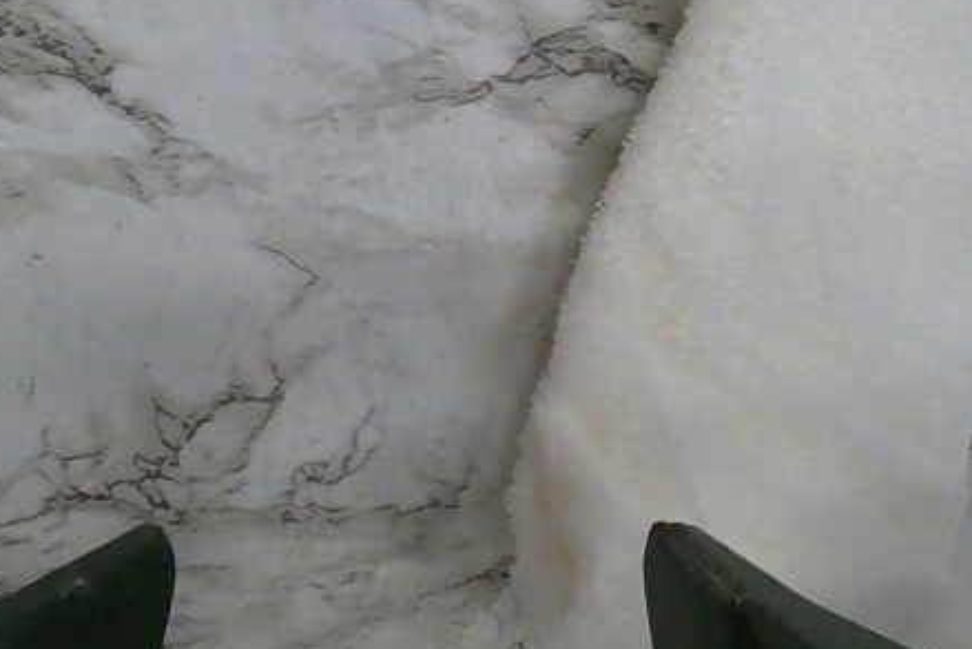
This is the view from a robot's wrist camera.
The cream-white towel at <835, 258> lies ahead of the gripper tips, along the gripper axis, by 0.13 m.
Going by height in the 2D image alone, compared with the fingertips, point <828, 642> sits lower.
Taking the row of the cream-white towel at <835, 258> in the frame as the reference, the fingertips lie below it.
